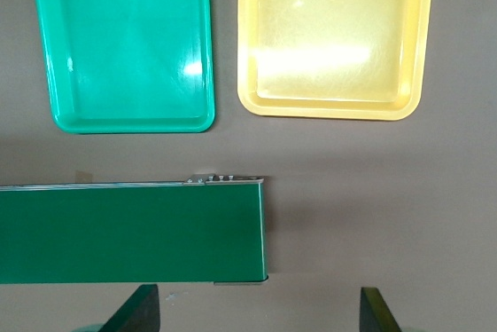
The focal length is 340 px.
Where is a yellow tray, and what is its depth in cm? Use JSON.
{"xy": [332, 30], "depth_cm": 50.3}
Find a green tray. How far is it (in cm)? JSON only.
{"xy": [128, 40], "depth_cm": 51.9}
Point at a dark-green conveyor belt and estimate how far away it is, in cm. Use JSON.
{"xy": [125, 232], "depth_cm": 50.4}
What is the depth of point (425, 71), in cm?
51.0
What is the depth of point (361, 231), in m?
0.565
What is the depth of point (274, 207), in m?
0.562
